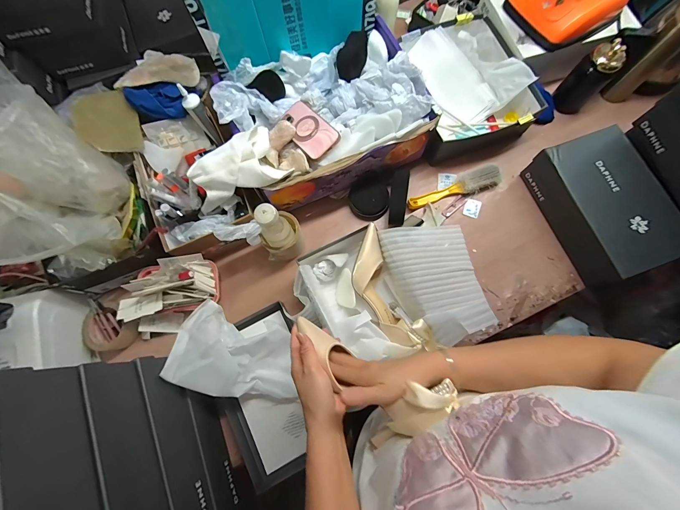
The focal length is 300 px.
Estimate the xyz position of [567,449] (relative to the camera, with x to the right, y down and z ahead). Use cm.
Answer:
(15.7, 13.4, 20.5)

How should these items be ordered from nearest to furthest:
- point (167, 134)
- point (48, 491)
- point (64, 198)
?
1. point (48, 491)
2. point (64, 198)
3. point (167, 134)

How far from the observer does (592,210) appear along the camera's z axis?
23.00 inches

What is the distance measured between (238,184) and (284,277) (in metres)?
0.243

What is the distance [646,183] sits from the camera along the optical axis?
61.1 centimetres

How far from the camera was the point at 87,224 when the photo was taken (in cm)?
54.6

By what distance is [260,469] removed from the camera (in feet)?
1.881

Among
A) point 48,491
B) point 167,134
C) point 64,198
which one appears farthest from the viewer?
point 167,134

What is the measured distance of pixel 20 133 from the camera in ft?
1.542

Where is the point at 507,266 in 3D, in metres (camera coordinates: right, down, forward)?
(0.374, 0.024, 0.665)

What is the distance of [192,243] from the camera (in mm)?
625

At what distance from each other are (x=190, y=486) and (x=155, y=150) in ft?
2.147

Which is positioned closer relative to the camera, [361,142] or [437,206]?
[361,142]

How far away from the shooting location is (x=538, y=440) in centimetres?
22.0

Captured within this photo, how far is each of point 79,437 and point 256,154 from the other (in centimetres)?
49.6

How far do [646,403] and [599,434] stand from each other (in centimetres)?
5.0

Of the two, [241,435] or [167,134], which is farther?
[167,134]

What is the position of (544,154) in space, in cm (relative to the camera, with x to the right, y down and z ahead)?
(43.8, -21.6, 63.6)

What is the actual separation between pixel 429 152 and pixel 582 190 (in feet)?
1.054

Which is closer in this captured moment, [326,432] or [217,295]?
[326,432]

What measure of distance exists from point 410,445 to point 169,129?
0.762 m

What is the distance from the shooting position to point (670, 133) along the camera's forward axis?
1.874ft

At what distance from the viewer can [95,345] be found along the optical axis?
629 millimetres
